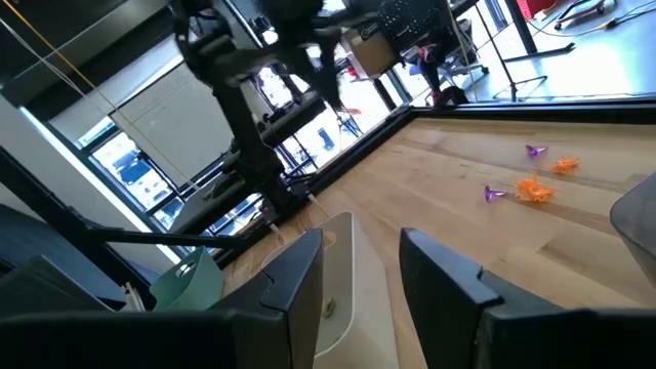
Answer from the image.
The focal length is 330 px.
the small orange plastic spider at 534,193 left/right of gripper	Right
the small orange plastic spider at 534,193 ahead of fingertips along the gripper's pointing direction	0.223 meters
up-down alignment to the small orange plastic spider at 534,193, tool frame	Down: 0.073 meters
